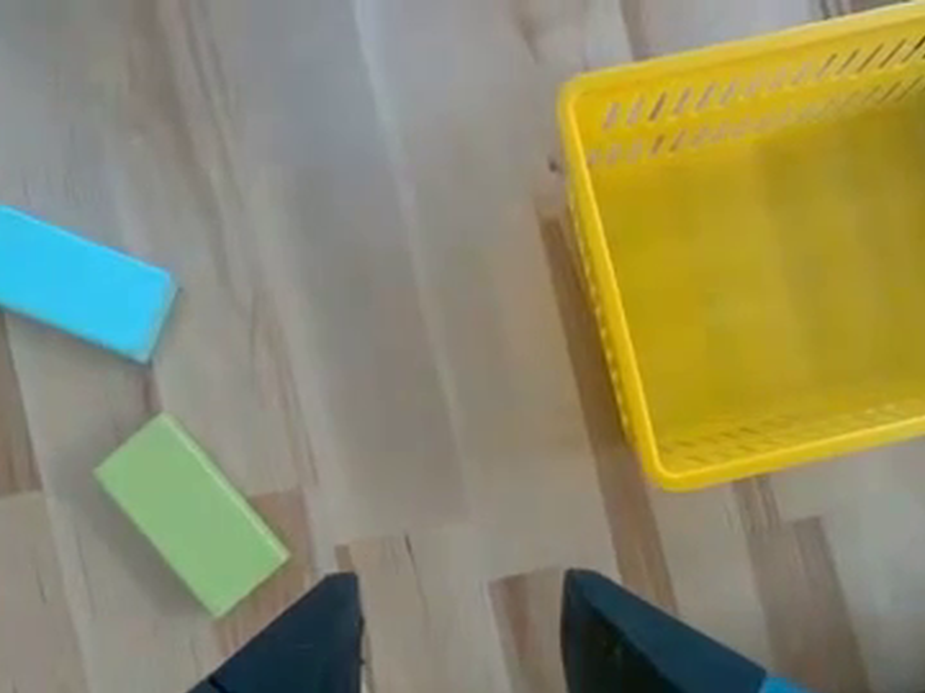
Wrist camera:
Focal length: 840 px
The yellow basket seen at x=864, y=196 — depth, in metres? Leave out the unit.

0.279

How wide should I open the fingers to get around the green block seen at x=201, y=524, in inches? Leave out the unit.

1.2

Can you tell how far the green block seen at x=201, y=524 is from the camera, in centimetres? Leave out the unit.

26.0

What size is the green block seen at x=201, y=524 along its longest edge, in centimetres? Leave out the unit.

5.9

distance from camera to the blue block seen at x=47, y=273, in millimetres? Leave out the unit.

259

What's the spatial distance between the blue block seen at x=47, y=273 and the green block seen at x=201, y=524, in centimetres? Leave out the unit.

9.2

